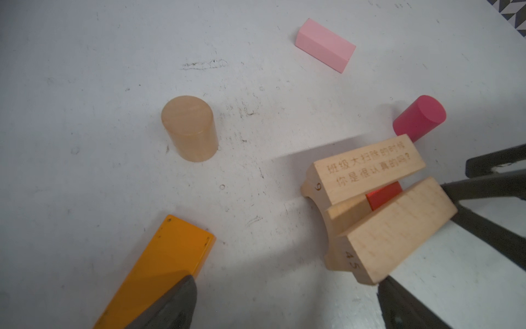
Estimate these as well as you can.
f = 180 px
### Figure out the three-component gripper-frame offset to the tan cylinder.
5.6 centimetres left, 7.0 centimetres up, 5.5 centimetres forward

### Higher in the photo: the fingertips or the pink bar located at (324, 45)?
The pink bar located at (324, 45)

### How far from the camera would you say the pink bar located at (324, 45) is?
19.7 centimetres

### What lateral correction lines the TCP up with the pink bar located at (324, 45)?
4.8 centimetres right

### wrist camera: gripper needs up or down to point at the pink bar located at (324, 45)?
Up

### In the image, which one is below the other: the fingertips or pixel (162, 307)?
Pixel (162, 307)

